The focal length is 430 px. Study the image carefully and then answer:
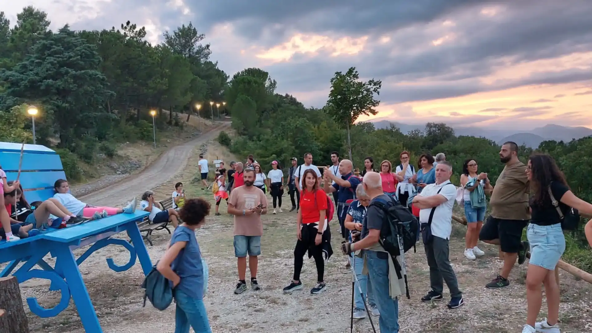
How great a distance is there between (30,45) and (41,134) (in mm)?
10446

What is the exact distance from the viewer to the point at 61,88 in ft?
76.7

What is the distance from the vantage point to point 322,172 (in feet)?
60.7

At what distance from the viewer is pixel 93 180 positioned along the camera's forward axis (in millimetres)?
22859

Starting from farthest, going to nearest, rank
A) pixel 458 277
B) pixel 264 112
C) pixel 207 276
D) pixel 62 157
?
pixel 264 112
pixel 62 157
pixel 458 277
pixel 207 276

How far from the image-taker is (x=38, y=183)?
6.43m

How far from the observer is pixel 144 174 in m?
26.0

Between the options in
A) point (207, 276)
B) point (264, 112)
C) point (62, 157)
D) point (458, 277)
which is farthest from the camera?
point (264, 112)

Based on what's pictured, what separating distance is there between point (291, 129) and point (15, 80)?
17754mm

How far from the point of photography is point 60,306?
157 inches

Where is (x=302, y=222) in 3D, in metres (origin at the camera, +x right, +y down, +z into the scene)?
(0.07, 0.69, 5.34)

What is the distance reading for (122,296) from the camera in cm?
564

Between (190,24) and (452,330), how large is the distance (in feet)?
256

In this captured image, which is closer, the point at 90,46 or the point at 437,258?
the point at 437,258

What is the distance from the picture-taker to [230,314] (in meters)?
4.89

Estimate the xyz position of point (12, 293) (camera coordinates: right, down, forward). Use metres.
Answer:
(-2.34, 1.05, 3.58)

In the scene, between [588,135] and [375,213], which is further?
[588,135]

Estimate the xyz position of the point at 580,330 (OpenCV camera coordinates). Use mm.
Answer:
(2644, 1522, 4027)

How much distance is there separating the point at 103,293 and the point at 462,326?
4.44m

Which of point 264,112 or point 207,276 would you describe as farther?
point 264,112

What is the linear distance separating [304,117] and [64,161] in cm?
2331

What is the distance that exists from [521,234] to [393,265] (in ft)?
7.72

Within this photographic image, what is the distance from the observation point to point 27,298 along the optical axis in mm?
3846
